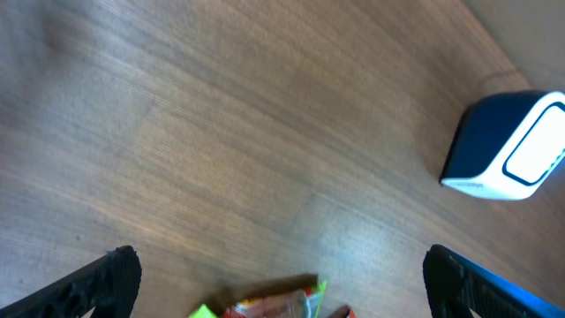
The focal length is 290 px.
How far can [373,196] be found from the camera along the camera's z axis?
1.040ft

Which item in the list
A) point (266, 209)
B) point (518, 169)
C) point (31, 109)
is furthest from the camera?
point (518, 169)

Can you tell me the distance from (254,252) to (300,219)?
0.055 metres

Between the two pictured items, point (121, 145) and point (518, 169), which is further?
point (518, 169)

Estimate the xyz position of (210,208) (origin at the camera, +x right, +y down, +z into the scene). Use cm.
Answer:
(-6.4, 4.3, 25.2)

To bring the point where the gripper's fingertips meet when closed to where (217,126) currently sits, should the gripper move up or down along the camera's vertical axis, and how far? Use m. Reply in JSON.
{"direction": "up", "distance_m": 0.062}

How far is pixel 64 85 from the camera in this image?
0.204m

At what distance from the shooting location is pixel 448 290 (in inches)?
3.22

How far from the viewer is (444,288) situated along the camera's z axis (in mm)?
84

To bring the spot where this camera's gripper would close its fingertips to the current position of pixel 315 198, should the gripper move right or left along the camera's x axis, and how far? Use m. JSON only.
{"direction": "right", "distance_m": 0.033}

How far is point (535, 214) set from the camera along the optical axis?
1.433 feet

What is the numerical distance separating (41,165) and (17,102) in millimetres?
45

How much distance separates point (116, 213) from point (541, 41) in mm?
558

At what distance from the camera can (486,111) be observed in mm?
319

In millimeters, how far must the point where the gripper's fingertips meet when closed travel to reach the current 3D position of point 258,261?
192

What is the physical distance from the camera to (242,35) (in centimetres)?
24.6

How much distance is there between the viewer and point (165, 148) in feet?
0.767

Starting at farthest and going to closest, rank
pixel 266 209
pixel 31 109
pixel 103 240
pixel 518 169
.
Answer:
pixel 518 169 > pixel 266 209 > pixel 103 240 > pixel 31 109

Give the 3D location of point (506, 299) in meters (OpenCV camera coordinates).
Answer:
(0.049, 0.030, 0.062)

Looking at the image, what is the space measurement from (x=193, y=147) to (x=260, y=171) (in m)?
0.064

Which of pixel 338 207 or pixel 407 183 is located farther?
pixel 407 183

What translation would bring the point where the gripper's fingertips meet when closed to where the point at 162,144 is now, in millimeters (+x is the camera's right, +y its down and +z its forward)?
(-97, -46, 137)

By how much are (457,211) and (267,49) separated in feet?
1.034

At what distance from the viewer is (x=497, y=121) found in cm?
30.1

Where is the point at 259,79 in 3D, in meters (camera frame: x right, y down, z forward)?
(-0.022, -0.071, 0.256)

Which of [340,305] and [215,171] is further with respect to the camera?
[340,305]

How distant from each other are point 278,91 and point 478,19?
0.912ft
